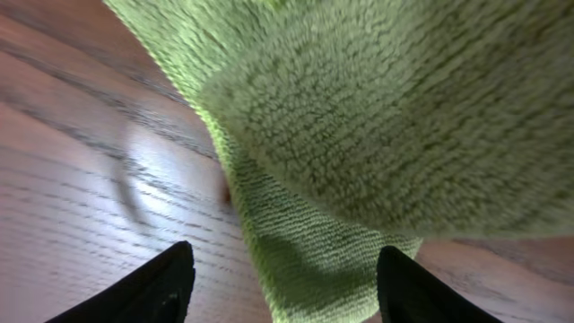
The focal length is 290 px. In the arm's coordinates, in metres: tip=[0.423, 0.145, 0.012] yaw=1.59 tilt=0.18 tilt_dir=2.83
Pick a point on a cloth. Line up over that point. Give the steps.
Cloth: pixel (383, 106)
Going straight down, the gripper lands at: (283, 266)
Error right in the picture: about 0.026 m
Error up in the picture: about 0.053 m
Picture right, in the arm's axes = (cos(yaw), sin(yaw)) = (cos(1.59), sin(1.59)) = (-0.019, 1.000)
Picture up, in the arm's axes = (-sin(yaw), cos(yaw)) = (-1.000, -0.019)
Move = error right * picture right + error up * picture up = 0.026 * (-0.019, 1.000) + 0.053 * (-1.000, -0.019) = (-0.053, 0.025) m
New position = tip + move = (0.423, 0.145) + (-0.053, 0.025) = (0.370, 0.170) m
Length of the move = sqrt((-0.053)^2 + 0.025^2) = 0.059 m
Lined up before moving (within 0.02 m)? 0.059 >= 0.02, so no
